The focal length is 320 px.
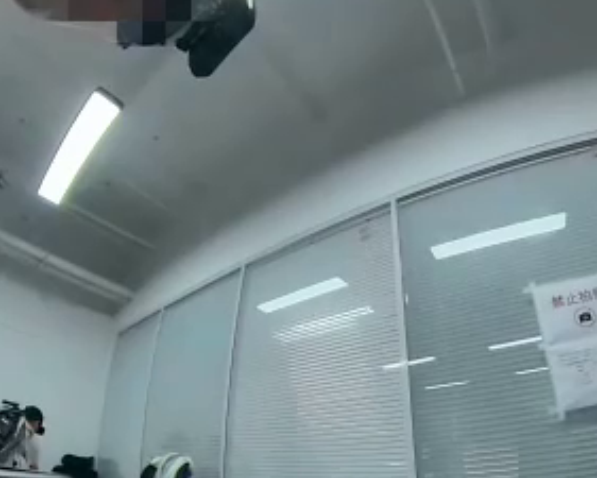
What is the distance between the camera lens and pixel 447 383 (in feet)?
3.136

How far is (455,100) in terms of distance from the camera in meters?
1.748

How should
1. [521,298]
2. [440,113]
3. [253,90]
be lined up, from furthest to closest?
[253,90] → [440,113] → [521,298]

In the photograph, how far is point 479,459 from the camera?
73.8 cm

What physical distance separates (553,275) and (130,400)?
10.283 ft

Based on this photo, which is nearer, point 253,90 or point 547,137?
point 547,137

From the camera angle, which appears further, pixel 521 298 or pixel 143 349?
pixel 143 349

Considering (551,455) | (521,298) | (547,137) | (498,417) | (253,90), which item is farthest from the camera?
(253,90)

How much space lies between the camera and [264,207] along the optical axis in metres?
2.423

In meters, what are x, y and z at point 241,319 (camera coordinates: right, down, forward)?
(-0.353, 0.464, 1.949)

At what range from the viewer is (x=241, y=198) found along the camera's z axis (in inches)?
108.35

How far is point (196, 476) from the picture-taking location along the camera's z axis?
1576 mm

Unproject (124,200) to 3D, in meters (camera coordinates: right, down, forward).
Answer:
(-1.853, -0.466, 3.589)

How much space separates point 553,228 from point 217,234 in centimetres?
232.1

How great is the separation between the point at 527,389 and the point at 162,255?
131.97 inches

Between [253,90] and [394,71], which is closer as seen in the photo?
[394,71]

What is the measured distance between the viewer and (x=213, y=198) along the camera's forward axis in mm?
3145

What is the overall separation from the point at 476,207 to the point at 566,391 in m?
0.856

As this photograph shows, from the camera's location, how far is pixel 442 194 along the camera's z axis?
4.734 ft

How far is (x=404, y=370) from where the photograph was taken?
1.089 meters

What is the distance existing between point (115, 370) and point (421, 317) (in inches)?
124.05

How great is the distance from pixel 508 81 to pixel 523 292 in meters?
1.312

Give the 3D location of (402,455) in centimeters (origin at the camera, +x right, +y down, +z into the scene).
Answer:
(33.2, 75.0, 91.4)
